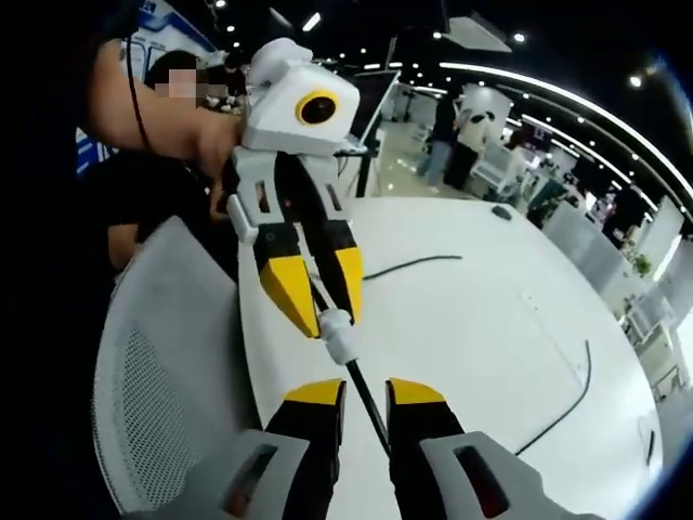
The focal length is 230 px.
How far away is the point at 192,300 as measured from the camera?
9.45 inches

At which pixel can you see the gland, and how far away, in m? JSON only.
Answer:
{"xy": [336, 336], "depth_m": 0.123}

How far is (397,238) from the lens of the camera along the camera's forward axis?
53.0cm

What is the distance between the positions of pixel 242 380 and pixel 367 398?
215 mm

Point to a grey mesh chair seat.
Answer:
(162, 367)

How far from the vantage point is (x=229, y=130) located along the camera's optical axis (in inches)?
5.51

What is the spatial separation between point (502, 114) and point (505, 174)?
3.32 metres

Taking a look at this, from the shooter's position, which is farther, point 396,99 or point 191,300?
point 396,99

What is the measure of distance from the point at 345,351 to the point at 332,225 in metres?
0.08

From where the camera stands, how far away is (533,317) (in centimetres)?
40.8

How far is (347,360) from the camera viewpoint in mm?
120

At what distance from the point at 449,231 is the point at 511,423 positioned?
1.685 feet

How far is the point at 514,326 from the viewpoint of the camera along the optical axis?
0.38 m

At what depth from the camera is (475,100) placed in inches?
137.86

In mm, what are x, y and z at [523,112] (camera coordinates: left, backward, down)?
(-3982, -3359, -3736)

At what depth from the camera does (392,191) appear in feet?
8.55

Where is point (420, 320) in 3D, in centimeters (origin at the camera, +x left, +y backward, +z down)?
(-10.7, -36.5, 8.5)

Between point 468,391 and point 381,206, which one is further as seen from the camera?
point 381,206

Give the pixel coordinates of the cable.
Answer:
(367, 404)

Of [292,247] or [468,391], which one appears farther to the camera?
[468,391]
